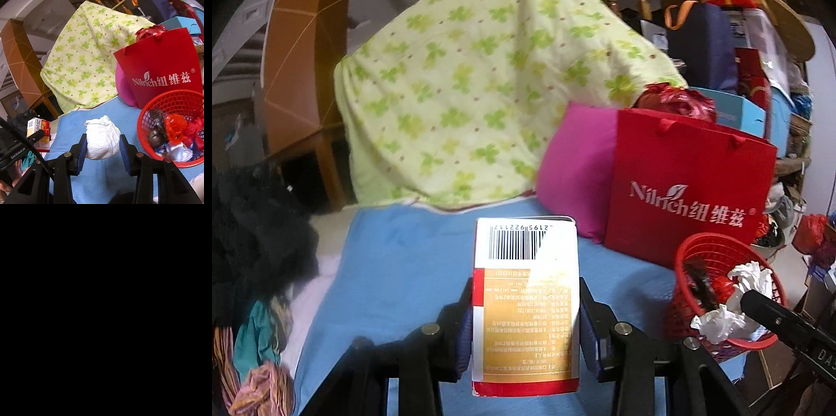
The z-distance from the camera to the red paper gift bag near (163,70) is 252 millimetres.
Judging by eye, the spot at (37,97) is 1088 millimetres from the camera.
In this image, the depth of the crumpled white paper wad near (103,141) is roughly 110 millimetres.
The spot at (23,101) has a depth from the camera of 3495 millimetres.
